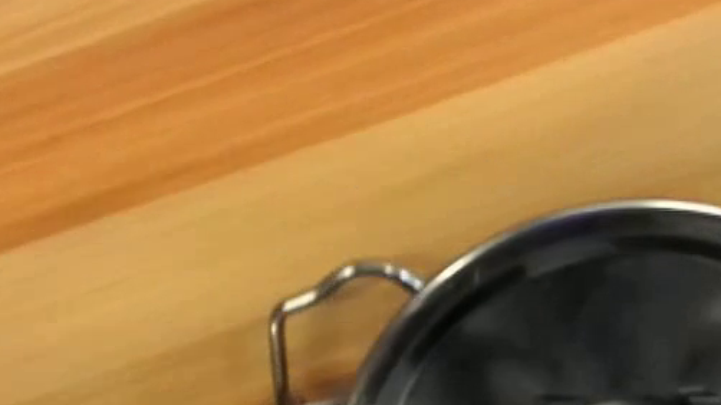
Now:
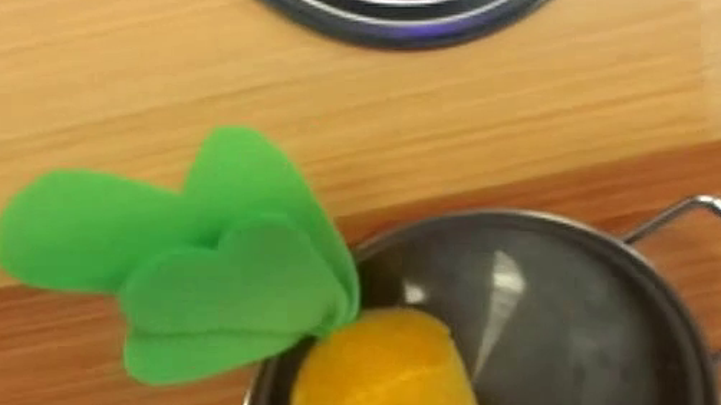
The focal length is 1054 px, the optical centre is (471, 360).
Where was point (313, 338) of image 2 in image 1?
moved
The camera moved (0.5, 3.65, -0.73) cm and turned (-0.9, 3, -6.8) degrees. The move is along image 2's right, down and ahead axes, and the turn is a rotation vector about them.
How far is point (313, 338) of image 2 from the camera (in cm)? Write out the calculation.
In image 1: it moved, so can't triangulate
Estimated depth ≈ 19.8 cm
